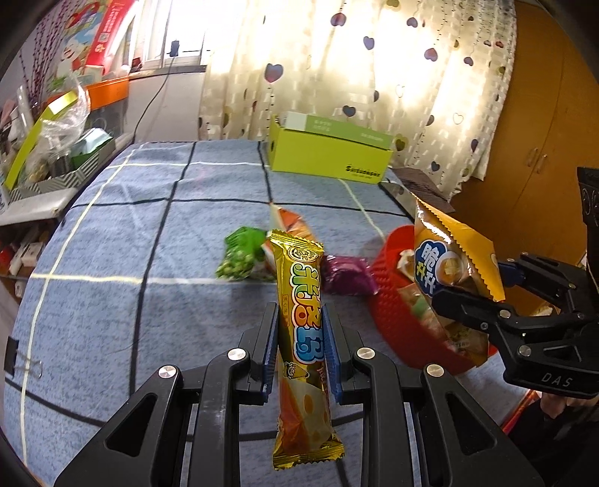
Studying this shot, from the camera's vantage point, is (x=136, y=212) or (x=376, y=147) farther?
(x=376, y=147)

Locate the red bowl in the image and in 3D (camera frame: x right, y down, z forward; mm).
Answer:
[389, 315], at (92, 64, 212)

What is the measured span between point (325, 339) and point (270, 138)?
502 millimetres

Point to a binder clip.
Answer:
(23, 365)

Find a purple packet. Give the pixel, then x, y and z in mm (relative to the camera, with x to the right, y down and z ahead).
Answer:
[344,274], at (51, 24, 244)

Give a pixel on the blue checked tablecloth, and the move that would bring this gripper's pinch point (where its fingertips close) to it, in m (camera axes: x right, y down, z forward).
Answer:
(112, 300), offset (-0.193, 0.016, 0.049)

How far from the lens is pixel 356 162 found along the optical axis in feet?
1.551

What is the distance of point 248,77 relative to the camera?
0.523 m

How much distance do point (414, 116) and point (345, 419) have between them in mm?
970

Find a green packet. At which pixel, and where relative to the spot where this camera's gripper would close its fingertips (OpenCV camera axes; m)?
(240,255), offset (-0.057, -0.031, 0.095)

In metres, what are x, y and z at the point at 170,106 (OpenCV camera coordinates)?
(-0.429, -0.488, 0.574)

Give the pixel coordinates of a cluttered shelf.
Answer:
[49,157]

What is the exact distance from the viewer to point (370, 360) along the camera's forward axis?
0.239 ft

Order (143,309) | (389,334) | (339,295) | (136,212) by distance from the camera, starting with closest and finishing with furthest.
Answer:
1. (143,309)
2. (389,334)
3. (339,295)
4. (136,212)

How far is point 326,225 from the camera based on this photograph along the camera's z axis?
347 mm

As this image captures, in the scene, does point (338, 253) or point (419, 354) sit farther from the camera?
point (338, 253)

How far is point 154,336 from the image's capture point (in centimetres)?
17.2

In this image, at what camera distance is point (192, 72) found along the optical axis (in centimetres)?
52.0

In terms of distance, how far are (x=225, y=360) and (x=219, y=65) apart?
726 millimetres

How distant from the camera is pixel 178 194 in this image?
32.6 centimetres

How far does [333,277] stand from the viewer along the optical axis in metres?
0.239

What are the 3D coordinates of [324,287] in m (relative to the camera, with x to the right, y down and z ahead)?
(0.028, 0.038, 0.241)

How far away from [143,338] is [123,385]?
0.167 feet
